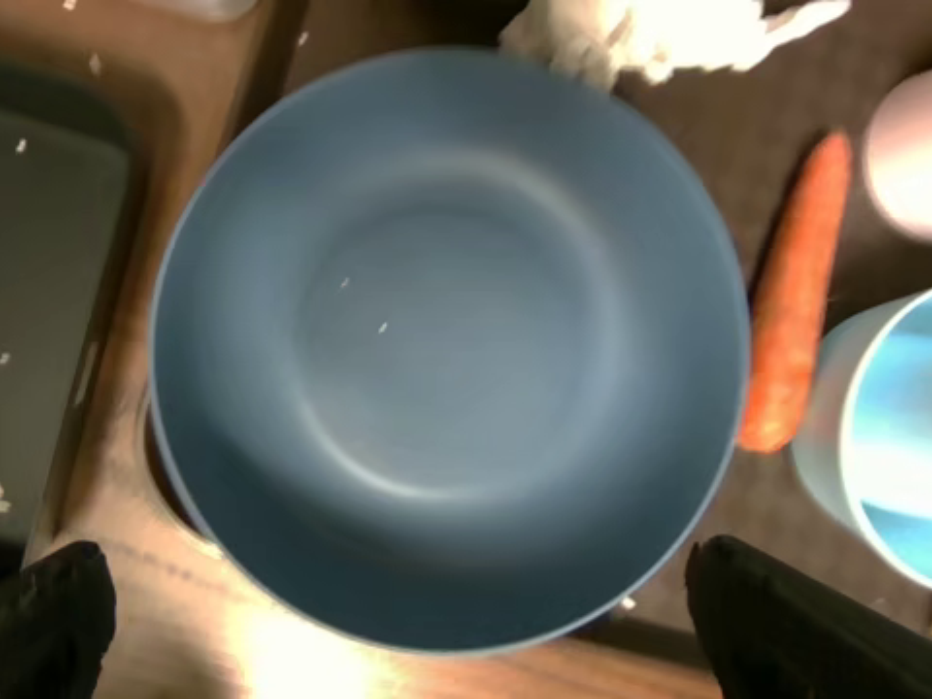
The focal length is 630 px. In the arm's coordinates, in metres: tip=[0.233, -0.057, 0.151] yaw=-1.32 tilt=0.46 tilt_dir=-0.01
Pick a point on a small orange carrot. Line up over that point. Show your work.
Small orange carrot: pixel (791, 299)
Where the gripper would land: (343, 430)
Error right in the image ≈ 0.174 m
Error up in the image ≈ 0.054 m
Image right, in the arm's axes = (cos(yaw), sin(yaw)) = (cos(-1.32), sin(-1.32)) = (0.248, -0.969)
Image up, in the arm's axes = (-sin(yaw), cos(yaw)) = (0.969, 0.248)
Move = error right × image right + error up × image up = 0.174 × (0.248, -0.969) + 0.054 × (0.969, 0.248) = (0.095, -0.155) m
Target = tip + move = (0.233, -0.057) + (0.095, -0.155) = (0.328, -0.212) m
Length of the move = √(0.095² + (-0.155)²) = 0.182 m
Lined up before the move (within 0.02 m)? 0.182 ≥ 0.02, so no
